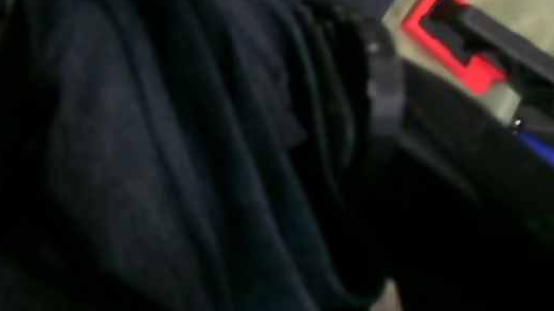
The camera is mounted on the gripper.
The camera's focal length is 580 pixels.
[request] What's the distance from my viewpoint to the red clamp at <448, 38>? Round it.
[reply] approximately 17 cm
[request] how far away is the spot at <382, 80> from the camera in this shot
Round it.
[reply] approximately 8 cm
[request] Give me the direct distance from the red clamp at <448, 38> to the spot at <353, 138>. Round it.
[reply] approximately 10 cm
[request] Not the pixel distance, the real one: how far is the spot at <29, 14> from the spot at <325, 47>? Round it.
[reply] approximately 5 cm
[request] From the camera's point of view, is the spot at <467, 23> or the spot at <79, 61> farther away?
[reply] the spot at <467, 23>
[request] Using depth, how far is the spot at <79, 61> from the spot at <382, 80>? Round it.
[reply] approximately 5 cm
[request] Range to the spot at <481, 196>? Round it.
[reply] approximately 7 cm
